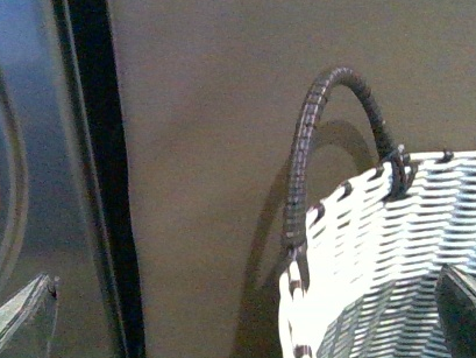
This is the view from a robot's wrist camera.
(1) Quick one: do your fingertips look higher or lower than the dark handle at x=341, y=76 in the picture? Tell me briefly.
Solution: In the picture, the fingertips appear lower than the dark handle at x=341, y=76.
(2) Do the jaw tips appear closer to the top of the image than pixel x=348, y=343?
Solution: Yes.
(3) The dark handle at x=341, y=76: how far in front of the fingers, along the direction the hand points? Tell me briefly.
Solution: 18.8 cm or so.
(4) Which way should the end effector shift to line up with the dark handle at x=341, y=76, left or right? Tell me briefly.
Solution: Should be right.
